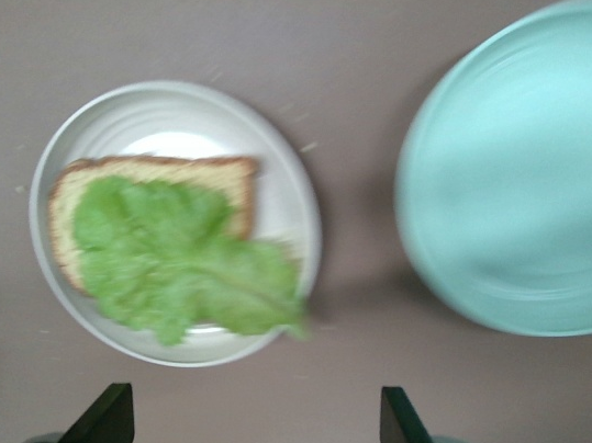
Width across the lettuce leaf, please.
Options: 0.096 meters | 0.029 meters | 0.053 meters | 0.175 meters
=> 0.096 meters
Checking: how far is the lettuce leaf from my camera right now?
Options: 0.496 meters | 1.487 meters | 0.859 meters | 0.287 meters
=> 0.287 meters
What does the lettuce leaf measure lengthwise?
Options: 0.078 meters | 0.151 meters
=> 0.151 meters
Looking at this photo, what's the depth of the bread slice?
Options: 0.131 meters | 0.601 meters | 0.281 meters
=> 0.281 meters
